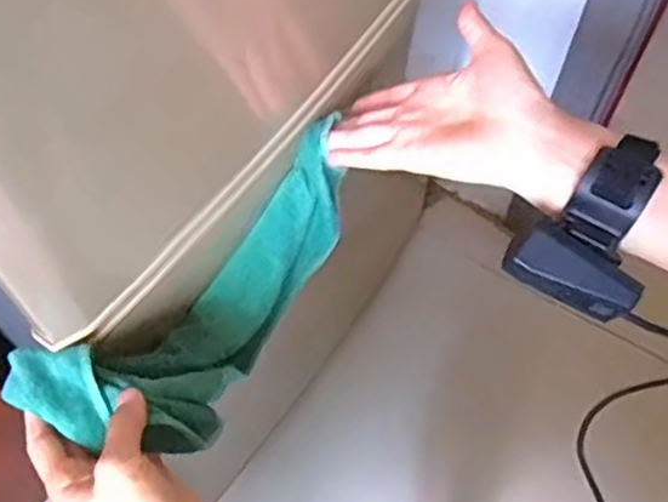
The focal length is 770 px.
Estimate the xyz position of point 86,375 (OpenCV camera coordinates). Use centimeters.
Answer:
(-14.2, 7.1, 43.2)

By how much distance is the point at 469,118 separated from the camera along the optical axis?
479 mm

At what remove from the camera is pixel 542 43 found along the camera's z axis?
0.884 metres

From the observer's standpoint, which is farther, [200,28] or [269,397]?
[269,397]

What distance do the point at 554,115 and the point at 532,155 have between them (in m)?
0.026

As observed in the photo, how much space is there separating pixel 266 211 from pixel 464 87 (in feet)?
0.524

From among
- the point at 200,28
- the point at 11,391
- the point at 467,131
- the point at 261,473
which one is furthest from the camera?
the point at 261,473

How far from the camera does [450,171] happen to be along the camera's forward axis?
48.4cm

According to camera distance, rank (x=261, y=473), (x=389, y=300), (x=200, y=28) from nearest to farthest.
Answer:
(x=200, y=28)
(x=261, y=473)
(x=389, y=300)

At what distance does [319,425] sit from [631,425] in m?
0.406

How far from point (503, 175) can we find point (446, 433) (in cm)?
66.4

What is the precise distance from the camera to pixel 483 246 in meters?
1.091

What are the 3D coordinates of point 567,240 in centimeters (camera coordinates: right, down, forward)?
(12.8, -0.6, 44.2)

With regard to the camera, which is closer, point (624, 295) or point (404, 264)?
point (624, 295)

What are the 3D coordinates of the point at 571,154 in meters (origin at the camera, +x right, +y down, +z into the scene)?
(0.133, -0.055, 0.449)

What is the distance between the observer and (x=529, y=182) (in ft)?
1.514

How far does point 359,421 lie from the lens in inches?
41.19

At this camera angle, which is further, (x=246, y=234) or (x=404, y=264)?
(x=404, y=264)

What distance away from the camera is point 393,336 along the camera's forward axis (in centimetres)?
108.2

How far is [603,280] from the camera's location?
0.437 metres

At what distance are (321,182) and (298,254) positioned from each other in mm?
56

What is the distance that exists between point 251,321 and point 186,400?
0.098 m

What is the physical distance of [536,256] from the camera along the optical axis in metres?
0.438
